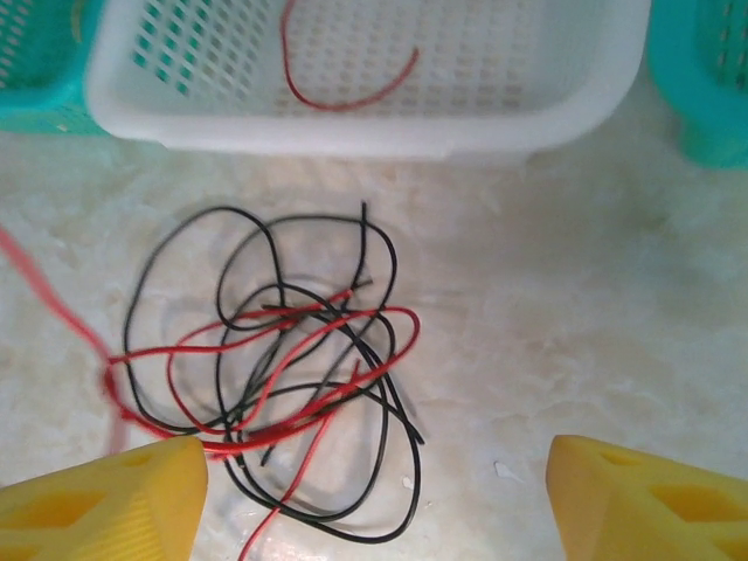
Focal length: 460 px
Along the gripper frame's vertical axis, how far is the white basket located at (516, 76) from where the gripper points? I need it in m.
up by 0.066 m
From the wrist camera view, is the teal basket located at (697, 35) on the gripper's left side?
no
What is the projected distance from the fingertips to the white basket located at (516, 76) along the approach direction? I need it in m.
0.232 m
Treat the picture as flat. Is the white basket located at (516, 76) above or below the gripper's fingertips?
above
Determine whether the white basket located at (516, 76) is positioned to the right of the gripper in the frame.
yes
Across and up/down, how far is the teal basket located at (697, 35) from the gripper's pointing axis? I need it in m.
right by 0.109 m, up by 0.082 m
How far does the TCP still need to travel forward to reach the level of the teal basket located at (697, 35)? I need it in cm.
10.6 cm
